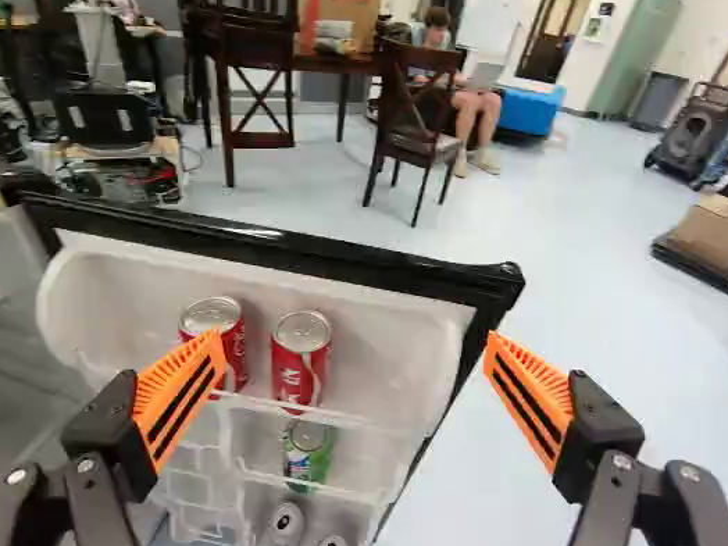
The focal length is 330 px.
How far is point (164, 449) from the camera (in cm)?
12.5
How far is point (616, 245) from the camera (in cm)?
211.3
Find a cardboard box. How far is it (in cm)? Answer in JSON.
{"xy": [720, 231], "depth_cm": 189.8}
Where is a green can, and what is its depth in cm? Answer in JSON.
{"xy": [309, 442], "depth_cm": 40.2}
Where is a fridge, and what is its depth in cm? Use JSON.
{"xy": [111, 275], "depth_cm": 33.0}
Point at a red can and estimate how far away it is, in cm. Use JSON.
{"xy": [303, 335], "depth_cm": 30.1}
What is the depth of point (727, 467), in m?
0.999
